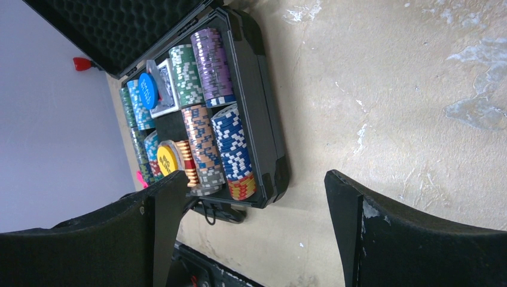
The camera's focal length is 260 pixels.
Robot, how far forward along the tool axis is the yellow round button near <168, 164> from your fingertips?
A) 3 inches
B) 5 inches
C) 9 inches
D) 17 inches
B)
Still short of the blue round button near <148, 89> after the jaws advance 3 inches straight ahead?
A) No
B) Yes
B)
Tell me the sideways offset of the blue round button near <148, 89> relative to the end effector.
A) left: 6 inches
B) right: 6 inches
A)
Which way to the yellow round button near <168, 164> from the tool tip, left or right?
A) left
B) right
A)
